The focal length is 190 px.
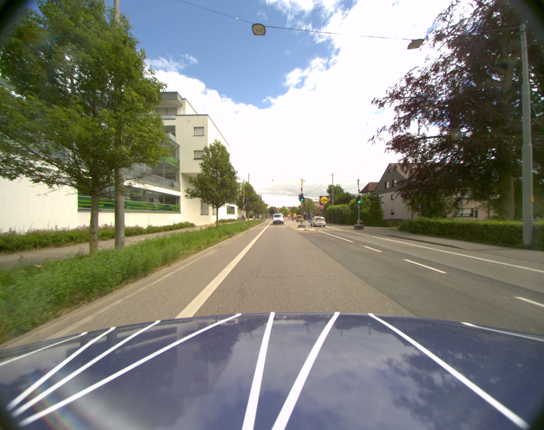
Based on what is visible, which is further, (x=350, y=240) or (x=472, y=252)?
(x=350, y=240)

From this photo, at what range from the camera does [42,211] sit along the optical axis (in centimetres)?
970

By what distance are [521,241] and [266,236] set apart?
13.8m

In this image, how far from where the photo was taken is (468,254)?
29.8 feet

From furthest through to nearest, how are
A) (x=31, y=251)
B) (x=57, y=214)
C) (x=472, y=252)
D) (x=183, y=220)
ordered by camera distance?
(x=183, y=220) → (x=57, y=214) → (x=472, y=252) → (x=31, y=251)

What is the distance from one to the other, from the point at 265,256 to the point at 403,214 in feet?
111

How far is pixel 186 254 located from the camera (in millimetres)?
8125

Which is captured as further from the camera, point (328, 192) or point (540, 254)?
point (328, 192)

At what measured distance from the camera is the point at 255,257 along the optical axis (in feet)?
25.5

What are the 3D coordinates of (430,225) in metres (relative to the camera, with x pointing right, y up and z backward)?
(11.58, -0.61, -14.03)

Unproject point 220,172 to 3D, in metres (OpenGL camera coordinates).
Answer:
(-3.99, 3.43, -14.61)

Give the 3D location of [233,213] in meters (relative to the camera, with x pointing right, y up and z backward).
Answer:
(-10.73, 1.05, -52.24)

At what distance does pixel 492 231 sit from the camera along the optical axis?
9.92 meters

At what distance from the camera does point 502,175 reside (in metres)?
15.1

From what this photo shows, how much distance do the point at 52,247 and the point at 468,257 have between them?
740 inches

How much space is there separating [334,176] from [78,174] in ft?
128

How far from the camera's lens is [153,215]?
18.4m

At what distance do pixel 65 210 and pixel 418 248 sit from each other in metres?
20.1

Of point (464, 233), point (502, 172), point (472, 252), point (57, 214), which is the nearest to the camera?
point (472, 252)

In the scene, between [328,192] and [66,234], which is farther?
[328,192]

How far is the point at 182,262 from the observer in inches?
268

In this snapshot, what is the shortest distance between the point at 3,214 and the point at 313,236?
17.3 m

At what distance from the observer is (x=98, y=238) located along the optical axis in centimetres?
1100
